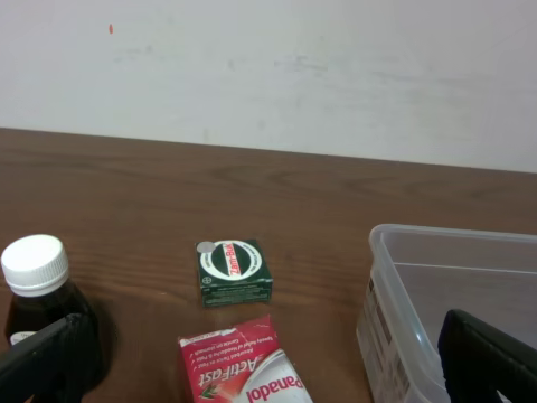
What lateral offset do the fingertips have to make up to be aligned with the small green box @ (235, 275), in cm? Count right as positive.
-2.0

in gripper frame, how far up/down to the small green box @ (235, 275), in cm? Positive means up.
-12.8

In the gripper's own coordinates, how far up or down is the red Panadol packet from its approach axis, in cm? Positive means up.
-12.7

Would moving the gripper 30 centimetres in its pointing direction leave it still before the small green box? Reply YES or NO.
NO

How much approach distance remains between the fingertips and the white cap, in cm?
9.0

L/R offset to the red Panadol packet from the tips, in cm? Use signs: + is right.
-1.2

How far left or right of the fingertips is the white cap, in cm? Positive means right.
-12.0

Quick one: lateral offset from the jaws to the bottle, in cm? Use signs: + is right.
-11.7

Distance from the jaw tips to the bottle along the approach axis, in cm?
8.6

